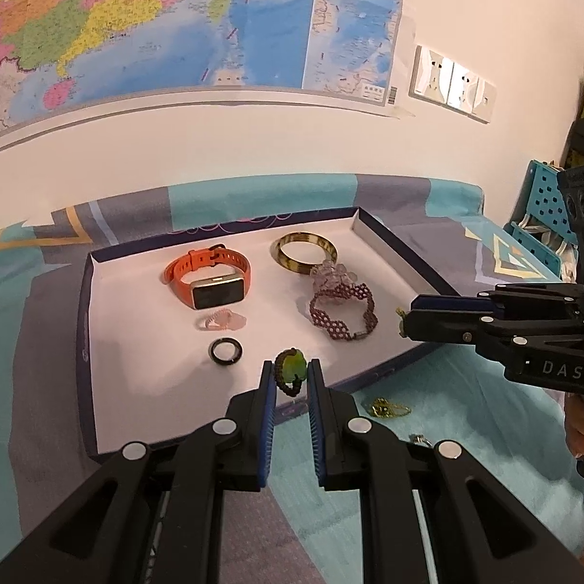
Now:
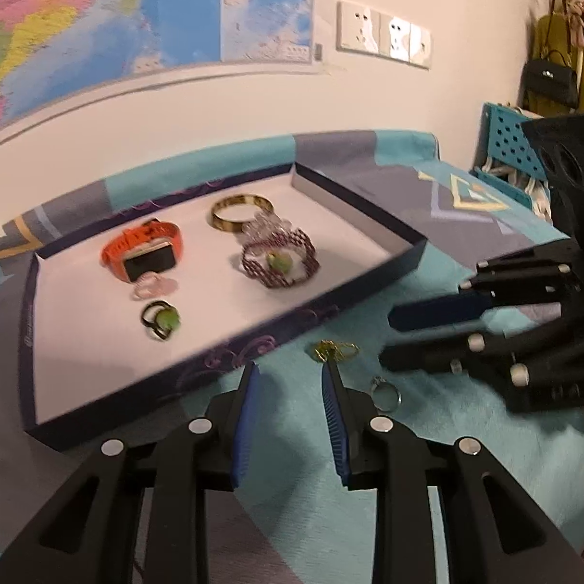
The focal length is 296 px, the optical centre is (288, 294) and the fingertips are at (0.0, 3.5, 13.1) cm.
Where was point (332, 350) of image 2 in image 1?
[385, 408]
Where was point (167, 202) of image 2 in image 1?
[235, 229]
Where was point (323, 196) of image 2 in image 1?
[380, 245]
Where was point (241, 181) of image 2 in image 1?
[307, 219]
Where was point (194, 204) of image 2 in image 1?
[261, 234]
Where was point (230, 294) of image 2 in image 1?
[295, 339]
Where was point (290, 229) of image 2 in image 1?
[355, 281]
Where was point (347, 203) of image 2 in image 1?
[401, 256]
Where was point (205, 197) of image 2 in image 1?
[272, 230]
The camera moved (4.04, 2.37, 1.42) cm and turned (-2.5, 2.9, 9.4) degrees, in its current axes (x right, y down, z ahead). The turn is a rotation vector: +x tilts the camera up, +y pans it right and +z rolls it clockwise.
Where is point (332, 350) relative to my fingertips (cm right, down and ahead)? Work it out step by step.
Match in image 1: (385, 408)
Lens distortion: too large to triangulate
Depth by eye ≈ 17.2 cm
Right of the camera = (x − centre x) × depth ÷ focal length = (332 − 288) × 17.2 ÷ 296 = 2.6 cm
Down from the camera = (y − centre y) × depth ÷ focal length = (350 − 294) × 17.2 ÷ 296 = 3.3 cm
Offset = (right, down, depth) − fingertips = (2.6, 3.3, 17.2) − (0.0, 3.5, 13.1) = (2.6, -0.2, 4.1) cm
Between the fingers? no
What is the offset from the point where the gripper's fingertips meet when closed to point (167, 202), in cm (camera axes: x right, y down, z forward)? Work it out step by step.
Match in image 1: (235, 229)
Lens distortion: too large to triangulate
Depth by eye ≈ 25.9 cm
Right of the camera ≈ -11.8 cm
Down from the camera ≈ -8.8 cm
Offset = (right, down, depth) − fingertips = (-11.8, -8.8, 25.9) − (0.0, 3.5, 13.1) = (-11.8, -12.3, 12.8) cm
Between the fingers? no
